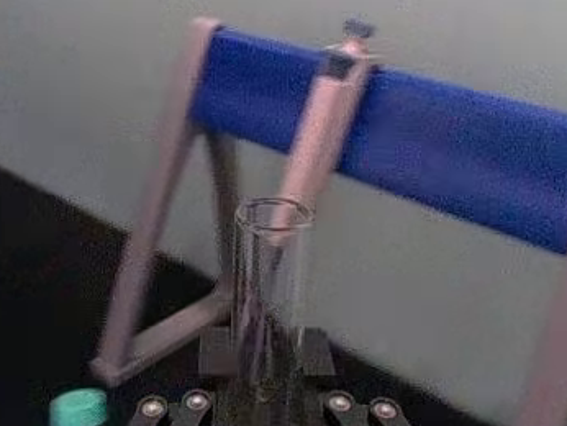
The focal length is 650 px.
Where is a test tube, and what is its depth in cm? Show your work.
Location: (279, 266)
Opposite edges: (232, 336), (302, 340)
Apparent size = √((302 − 232)² + (340 − 336)²) = 70 px
Actual size ≈ 1.5 cm
Depth = focal length × actual size / apparent size = 650 × 1.5 / 70 = 13.9 cm
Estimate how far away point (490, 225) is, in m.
0.339
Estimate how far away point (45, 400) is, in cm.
46.7
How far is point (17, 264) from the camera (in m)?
0.636
